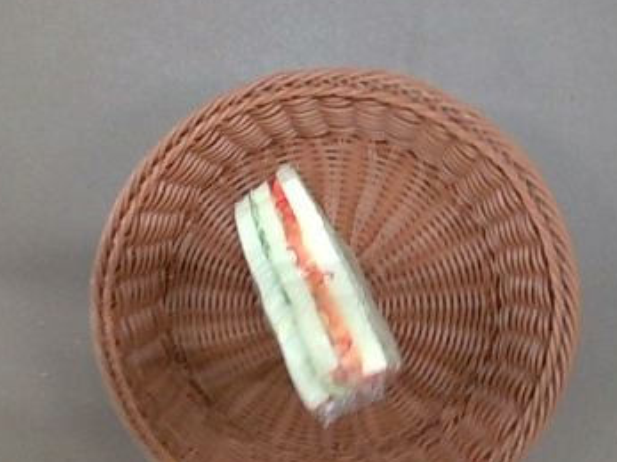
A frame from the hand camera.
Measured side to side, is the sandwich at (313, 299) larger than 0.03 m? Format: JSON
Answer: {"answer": true}
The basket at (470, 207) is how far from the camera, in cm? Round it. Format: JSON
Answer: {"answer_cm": 44}
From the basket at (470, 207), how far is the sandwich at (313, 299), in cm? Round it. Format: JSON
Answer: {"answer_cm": 14}
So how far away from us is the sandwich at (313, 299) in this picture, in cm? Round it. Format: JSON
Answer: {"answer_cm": 37}
